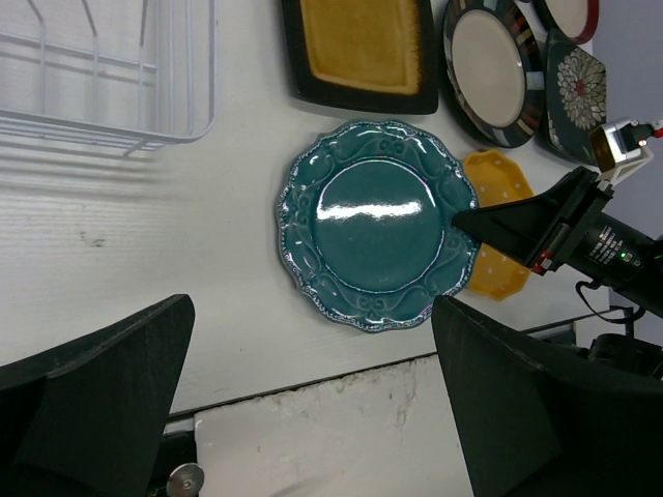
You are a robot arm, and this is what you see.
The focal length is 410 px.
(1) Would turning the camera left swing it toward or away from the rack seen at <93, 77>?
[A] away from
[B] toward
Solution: B
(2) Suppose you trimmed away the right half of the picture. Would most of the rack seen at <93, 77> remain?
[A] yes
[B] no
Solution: A
